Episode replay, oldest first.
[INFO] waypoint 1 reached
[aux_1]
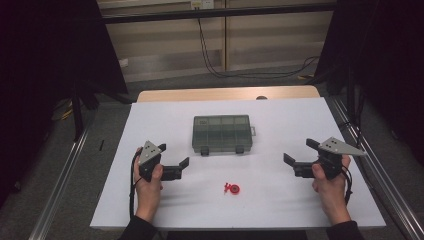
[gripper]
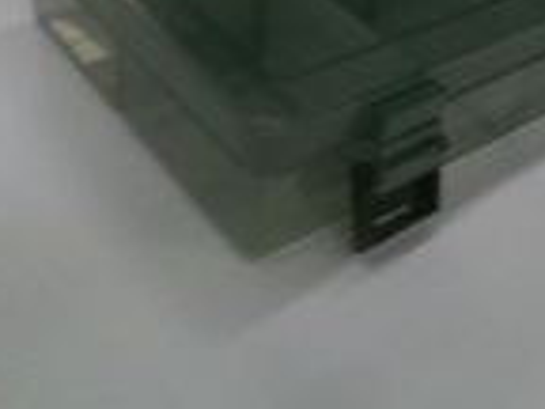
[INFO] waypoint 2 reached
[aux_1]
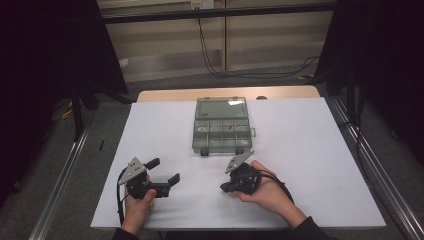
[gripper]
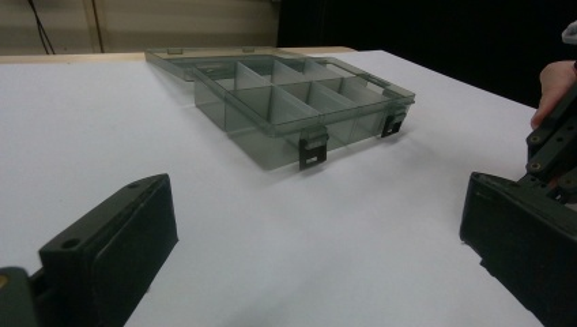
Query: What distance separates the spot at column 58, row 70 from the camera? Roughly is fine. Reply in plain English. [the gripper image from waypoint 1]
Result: Depth: 25 cm.
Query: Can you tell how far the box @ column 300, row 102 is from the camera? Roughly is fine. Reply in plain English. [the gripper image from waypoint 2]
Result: About 25 cm.
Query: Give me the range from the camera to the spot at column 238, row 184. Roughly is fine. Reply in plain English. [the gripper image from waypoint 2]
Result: The depth is 21 cm.
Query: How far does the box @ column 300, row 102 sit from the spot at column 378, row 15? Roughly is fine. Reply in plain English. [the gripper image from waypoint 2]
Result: Best guess: 114 cm.
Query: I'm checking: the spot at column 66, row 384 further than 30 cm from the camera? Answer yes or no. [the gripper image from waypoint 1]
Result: no
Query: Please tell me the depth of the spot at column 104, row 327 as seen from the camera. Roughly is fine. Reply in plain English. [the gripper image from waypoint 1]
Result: Around 18 cm.
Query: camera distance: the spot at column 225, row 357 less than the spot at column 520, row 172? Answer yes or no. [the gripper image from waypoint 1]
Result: yes
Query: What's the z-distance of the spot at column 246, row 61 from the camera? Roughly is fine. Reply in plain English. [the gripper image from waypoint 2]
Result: Its depth is about 31 cm.
